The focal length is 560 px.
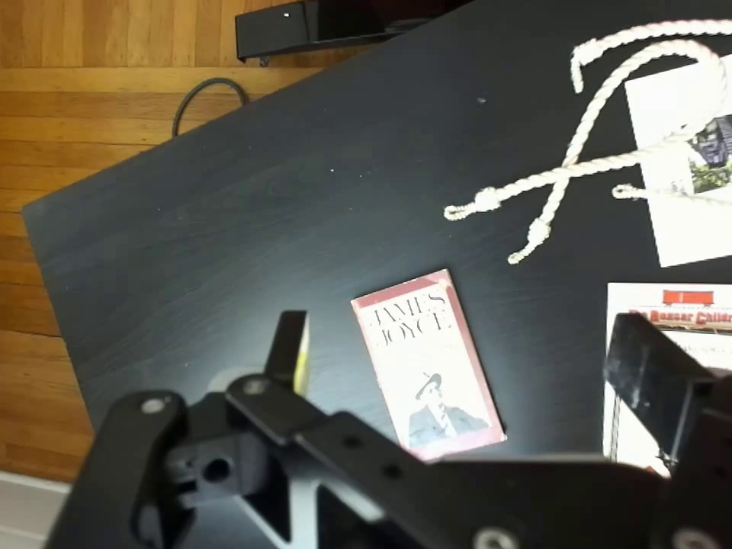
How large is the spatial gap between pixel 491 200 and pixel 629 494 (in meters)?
0.491

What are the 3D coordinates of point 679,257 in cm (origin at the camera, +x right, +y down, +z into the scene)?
(29.4, -1.6, 53.4)

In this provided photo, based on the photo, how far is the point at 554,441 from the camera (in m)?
0.569

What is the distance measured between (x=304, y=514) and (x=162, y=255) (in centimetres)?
60.1

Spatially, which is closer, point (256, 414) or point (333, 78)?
point (256, 414)

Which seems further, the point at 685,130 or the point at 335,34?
the point at 335,34

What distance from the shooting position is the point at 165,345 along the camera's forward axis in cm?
65.4

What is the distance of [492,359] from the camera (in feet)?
1.891

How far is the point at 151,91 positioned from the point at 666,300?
3.397ft

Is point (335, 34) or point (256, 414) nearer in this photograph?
point (256, 414)

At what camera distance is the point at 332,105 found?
596 mm

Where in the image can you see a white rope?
[538,230]

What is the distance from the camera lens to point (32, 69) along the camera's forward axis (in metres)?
1.209

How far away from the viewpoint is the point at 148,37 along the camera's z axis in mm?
1143

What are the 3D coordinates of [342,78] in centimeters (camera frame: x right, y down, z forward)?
(-2.5, -20.8, 59.2)

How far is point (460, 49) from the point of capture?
1.850ft

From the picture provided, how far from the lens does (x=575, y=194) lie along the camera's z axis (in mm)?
549
